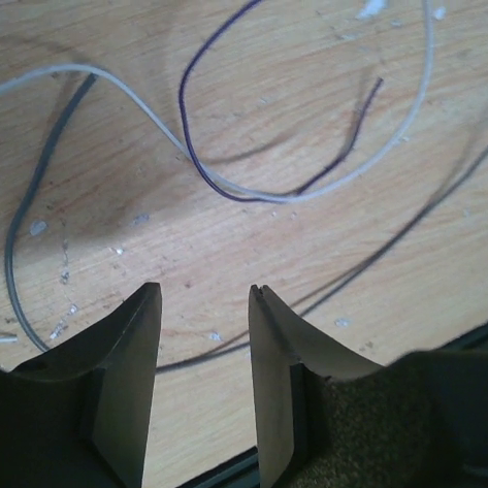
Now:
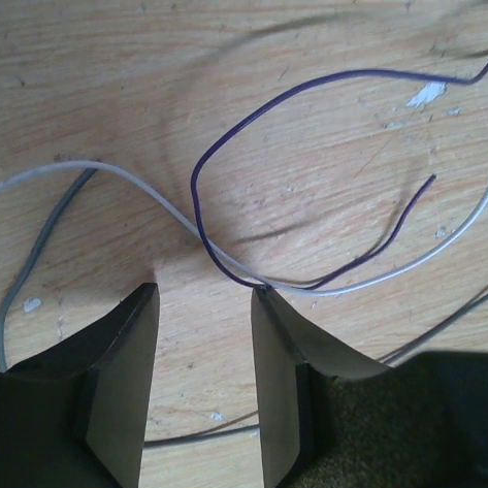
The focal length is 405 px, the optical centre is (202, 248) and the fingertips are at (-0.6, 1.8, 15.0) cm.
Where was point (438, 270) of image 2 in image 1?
[396, 177]
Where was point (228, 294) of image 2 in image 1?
[217, 209]
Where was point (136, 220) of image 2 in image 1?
[131, 135]
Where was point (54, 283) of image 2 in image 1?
[57, 204]
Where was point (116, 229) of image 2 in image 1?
[112, 146]
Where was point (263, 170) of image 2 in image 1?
[240, 83]
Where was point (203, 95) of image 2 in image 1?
[182, 10]
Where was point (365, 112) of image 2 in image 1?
[323, 25]
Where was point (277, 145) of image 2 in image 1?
[250, 58]
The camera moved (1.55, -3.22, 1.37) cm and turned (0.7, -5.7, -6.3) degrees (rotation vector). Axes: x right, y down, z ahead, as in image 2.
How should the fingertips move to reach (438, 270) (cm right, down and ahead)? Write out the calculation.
Same point in image 1: (396, 177)
Lens distortion: small
With the camera's turn undone = (396, 177) rotated by (-0.7, 5.7, 6.3) degrees = (455, 203)
Shift in y = 203 − 270 = -67 px
Pixels from centre = 203 − 248 = -45 px
Depth = (focal length × move down − pixels from centre × move ahead) / shift = (405 × (-3.22) − (-45) × 1.37) / (-67) = (-1304.1 − (-61.65)) / (-67) = -1242.45 / (-67) = 18.5 cm
Right of the camera = (x − centre x) × depth / focal length = (438 − 202) × 18.5 / 405 = 10.8 cm
Down from the camera = (y − centre y) × depth / focal length = (270 − 248) × 18.5 / 405 = 1.0 cm
From the fingertips = (right, down, depth) − fingertips = (10.8, 1.0, 18.5) − (-0.6, 1.8, 15.0) = (11.4, -0.8, 3.5) cm
Between the fingers? no
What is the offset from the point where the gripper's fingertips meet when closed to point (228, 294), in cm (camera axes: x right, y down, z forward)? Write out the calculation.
Same point in image 1: (217, 209)
Lens distortion: small
With the camera's turn undone = (217, 209) rotated by (-0.7, 5.7, 6.3) degrees = (261, 218)
Shift in y = 218 − 294 = -76 px
Pixels from centre = 218 − 248 = -30 px
Depth = (focal length × move down − pixels from centre × move ahead) / shift = (405 × (-3.22) − (-30) × 1.37) / (-76) = (-1304.1 − (-41.1)) / (-76) = -1263 / (-76) = 16.6 cm
Right of the camera = (x − centre x) × depth / focal length = (228 − 202) × 16.6 / 405 = 1.1 cm
Down from the camera = (y − centre y) × depth / focal length = (294 − 248) × 16.6 / 405 = 1.9 cm
From the fingertips = (right, down, depth) − fingertips = (1.1, 1.9, 16.6) − (-0.6, 1.8, 15.0) = (1.7, 0.1, 1.6) cm
Between the fingers? maybe
